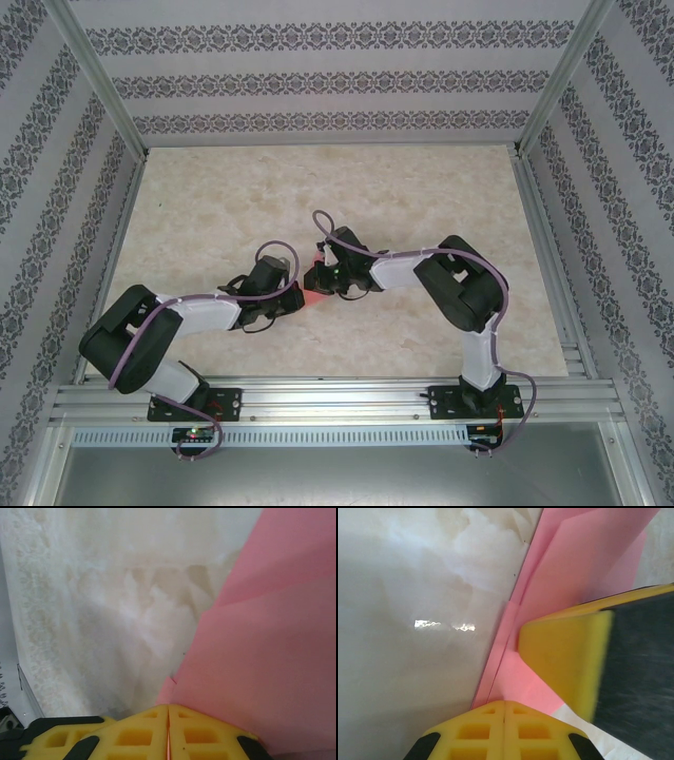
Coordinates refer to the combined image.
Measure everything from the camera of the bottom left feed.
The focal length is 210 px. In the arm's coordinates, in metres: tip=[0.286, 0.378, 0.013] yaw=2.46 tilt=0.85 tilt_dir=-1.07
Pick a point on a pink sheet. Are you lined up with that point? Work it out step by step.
Pink sheet: pixel (273, 640)
Spot straight below the gripper: (172, 712)
Gap right in the image ≈ 0.043 m
Gap up in the image ≈ 0.040 m
Image right, in the arm's axes = (cos(yaw), sin(yaw)) = (cos(2.46), sin(2.46)) = (-0.777, 0.630)
Image up, in the arm's axes = (-sin(yaw), cos(yaw)) = (-0.630, -0.777)
Move = gap right × image right + gap up × image up = 0.043 × (-0.777, 0.630) + 0.040 × (-0.630, -0.777) = (-0.059, -0.004) m
Target = tip + move = (0.286, 0.378) + (-0.059, -0.004) = (0.227, 0.374) m
Length of the move = √((-0.059)² + (-0.004)²) = 0.059 m
Lined up (within 0.02 m)? 0.059 ≥ 0.02, so no
